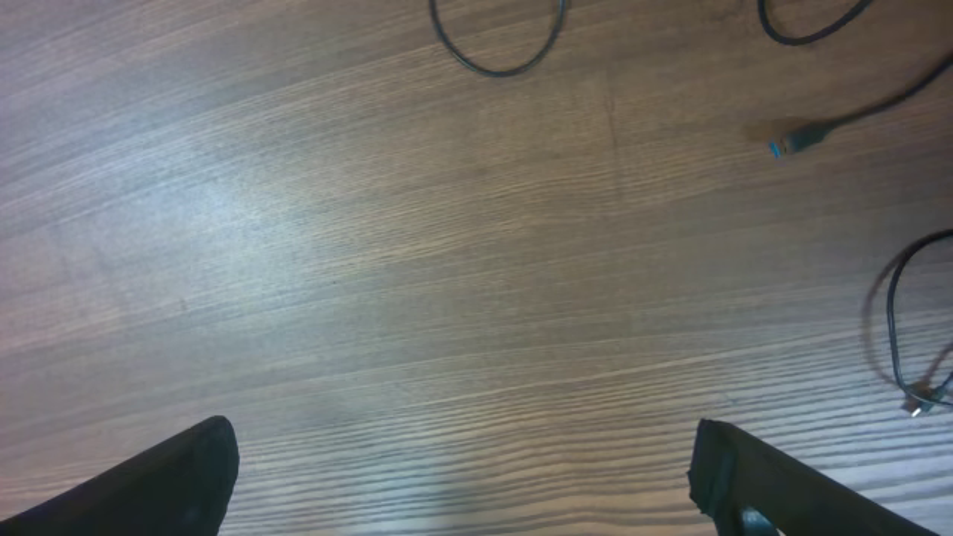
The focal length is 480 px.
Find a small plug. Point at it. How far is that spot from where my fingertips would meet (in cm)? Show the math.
Where the fingertips would meet: at (470, 444), depth ≈ 9.5 cm
Small plug: at (809, 134), depth ≈ 33.0 cm
Ahead = object depth − fingertip depth = 33.0 − 9.5 = 23.5 cm
Right of the fingertips ≈ 23.3 cm
Down from the fingertips ≈ -12.6 cm
Distance = √(ahead² + right² + down²) = √(23.5² + 23.3² + (-12.6)²) = 35.4 cm
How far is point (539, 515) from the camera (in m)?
0.403
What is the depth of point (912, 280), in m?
0.336
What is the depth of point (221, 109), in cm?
38.6
